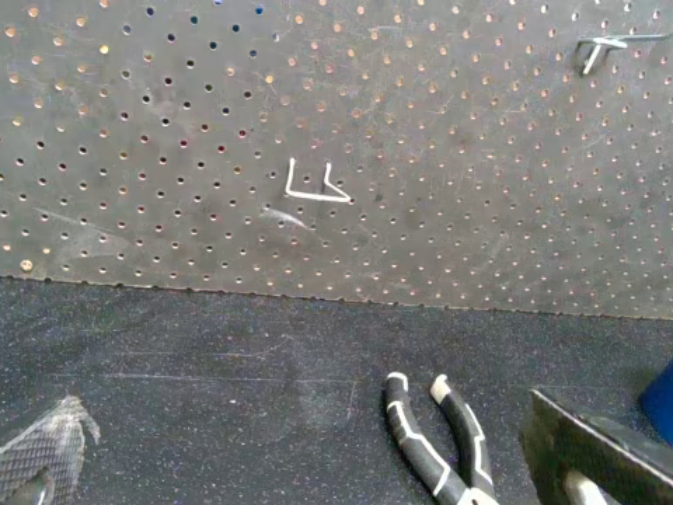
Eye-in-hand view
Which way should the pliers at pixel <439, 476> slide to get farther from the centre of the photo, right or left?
Right.
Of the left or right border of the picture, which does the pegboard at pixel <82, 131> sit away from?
Right.
